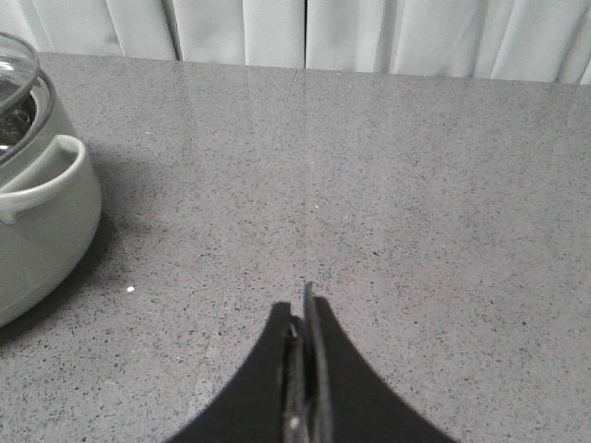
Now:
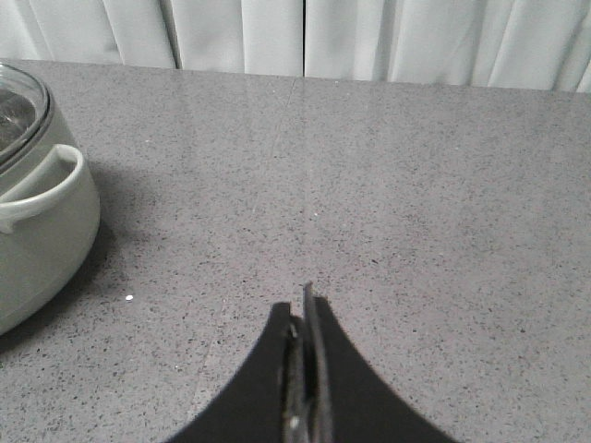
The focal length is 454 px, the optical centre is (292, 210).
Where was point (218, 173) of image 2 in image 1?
[219, 165]
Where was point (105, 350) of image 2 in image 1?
[106, 341]
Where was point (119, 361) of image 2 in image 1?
[120, 352]
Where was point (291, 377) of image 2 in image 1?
on the gripper
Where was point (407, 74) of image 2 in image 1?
[409, 66]
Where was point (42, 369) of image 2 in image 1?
[44, 360]
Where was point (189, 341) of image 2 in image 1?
[190, 332]
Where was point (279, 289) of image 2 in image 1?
[280, 281]
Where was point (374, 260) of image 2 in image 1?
[375, 253]
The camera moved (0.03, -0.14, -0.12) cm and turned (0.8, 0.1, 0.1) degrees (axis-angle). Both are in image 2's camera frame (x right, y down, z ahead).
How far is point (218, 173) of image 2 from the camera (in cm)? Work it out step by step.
In image 1: (219, 165)
Lens distortion: small
Corrected for the turn = (219, 165) rotated by (-0.8, -0.1, -0.1) degrees = (218, 172)
Parallax in y = 172 - 173 = -1 px, too small to triangulate
Estimated depth ≈ 50.9 cm
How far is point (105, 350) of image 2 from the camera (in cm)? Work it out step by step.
In image 1: (106, 341)
Lens distortion: small
Corrected for the turn = (106, 341) rotated by (-0.8, -0.1, -0.1) degrees = (105, 348)
Parallax in y = 348 - 350 = -2 px, too small to triangulate
Estimated depth ≈ 34.4 cm
